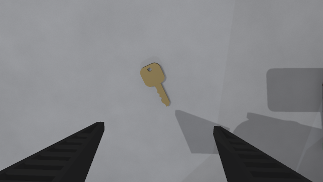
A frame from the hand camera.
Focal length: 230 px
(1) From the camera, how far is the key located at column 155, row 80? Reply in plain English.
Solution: Close to 21.5 cm.
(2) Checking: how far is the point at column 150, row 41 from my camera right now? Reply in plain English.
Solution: Around 20.7 cm.
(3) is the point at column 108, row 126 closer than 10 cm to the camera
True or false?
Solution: false
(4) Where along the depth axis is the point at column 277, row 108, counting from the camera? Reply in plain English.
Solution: It's about 22.8 cm away.
